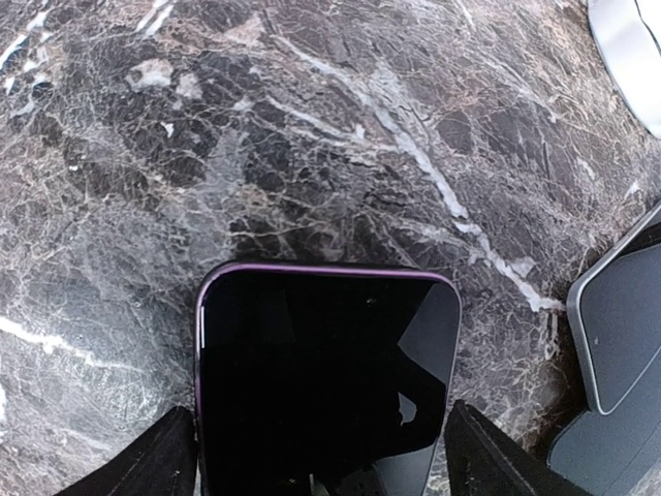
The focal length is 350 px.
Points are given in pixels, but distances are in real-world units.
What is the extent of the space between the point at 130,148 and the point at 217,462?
0.324ft

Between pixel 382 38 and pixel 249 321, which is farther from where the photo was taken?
pixel 382 38

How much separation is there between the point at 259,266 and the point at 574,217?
14.1 cm

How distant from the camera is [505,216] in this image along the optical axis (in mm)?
125

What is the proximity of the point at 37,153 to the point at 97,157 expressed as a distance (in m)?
0.026

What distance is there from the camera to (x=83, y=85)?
0.096 m

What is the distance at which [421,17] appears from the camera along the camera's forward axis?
121 millimetres

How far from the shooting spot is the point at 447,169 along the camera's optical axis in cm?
12.0

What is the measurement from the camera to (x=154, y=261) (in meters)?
0.101

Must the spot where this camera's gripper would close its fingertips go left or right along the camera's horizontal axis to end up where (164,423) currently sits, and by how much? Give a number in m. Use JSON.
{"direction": "left", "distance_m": 0.041}

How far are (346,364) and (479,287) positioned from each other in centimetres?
6.3

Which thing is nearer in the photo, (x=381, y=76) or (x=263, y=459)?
(x=263, y=459)

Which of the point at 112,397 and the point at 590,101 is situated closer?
the point at 112,397

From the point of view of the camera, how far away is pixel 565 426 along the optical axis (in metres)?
0.123

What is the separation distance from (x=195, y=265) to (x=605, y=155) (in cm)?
20.0

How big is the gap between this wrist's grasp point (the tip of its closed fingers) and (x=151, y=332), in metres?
0.060

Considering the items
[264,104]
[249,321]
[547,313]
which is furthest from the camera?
[547,313]

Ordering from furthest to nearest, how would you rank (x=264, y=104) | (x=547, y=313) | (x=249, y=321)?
1. (x=547, y=313)
2. (x=264, y=104)
3. (x=249, y=321)

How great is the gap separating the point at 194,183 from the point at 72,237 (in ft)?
0.148

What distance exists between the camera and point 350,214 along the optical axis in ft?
0.370

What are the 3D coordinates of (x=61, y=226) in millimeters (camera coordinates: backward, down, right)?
(-94, -7, -85)

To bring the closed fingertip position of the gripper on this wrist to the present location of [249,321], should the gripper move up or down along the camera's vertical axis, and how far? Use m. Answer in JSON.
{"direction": "up", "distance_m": 0.034}

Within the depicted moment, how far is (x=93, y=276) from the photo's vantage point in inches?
3.80

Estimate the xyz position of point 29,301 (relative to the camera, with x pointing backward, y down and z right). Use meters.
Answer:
(-0.091, 0.018, -0.099)

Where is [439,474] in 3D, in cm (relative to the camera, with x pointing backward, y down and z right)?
(-11.9, 9.2, 4.8)

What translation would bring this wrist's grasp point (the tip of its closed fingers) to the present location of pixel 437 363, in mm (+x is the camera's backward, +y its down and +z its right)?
(-1, -19, 33)

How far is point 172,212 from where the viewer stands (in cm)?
10.2
